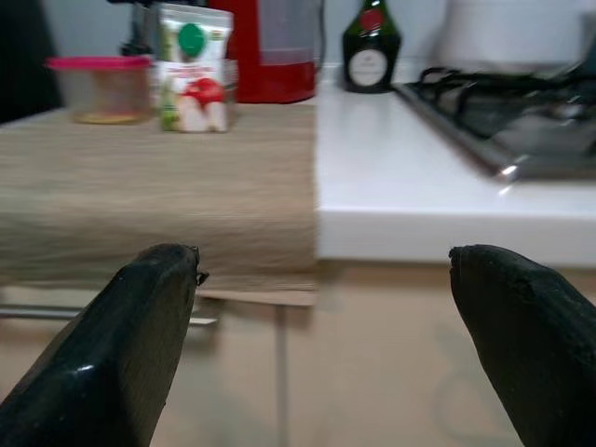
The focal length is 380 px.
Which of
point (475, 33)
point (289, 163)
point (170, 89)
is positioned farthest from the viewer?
point (475, 33)

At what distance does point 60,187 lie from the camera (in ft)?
0.798

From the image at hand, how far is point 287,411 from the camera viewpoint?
0.329 meters

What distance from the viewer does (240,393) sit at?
32.2 cm

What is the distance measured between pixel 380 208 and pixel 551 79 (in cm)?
41.8

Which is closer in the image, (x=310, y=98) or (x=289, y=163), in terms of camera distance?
(x=289, y=163)

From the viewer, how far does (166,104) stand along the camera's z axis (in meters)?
0.362

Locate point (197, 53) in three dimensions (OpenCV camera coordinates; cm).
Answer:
(-9.2, -15.3, 35.0)

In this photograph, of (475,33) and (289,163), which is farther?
(475,33)

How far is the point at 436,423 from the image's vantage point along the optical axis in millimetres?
321

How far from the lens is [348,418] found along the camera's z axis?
0.328 m

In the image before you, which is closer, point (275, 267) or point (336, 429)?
point (275, 267)

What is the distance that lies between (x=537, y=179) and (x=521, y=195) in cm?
3.1

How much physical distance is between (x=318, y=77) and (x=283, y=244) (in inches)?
20.86

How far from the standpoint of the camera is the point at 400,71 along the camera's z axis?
0.648m

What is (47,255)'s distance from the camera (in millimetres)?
237

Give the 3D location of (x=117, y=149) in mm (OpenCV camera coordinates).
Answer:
(-150, -58, 317)

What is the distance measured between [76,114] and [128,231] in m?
0.257

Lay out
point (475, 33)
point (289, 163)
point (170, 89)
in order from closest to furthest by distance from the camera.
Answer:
point (289, 163)
point (170, 89)
point (475, 33)

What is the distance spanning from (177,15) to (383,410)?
1.301ft

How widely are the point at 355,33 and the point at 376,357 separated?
485 millimetres

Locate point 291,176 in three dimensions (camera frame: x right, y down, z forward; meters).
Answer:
(-0.004, -0.029, 0.262)

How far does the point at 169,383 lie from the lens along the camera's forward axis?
0.274 ft
